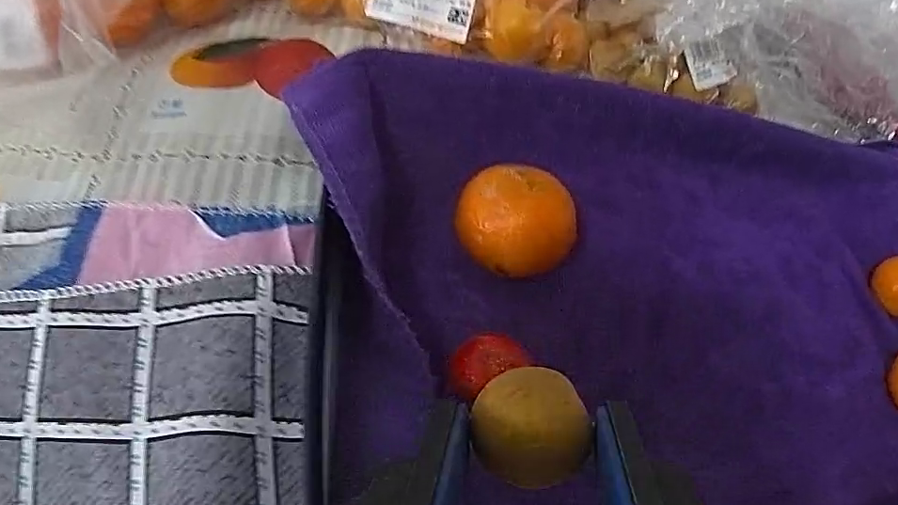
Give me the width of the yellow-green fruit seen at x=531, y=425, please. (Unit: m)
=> Close to 0.025 metres.
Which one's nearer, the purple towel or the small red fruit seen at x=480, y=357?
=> The small red fruit is the nearer one.
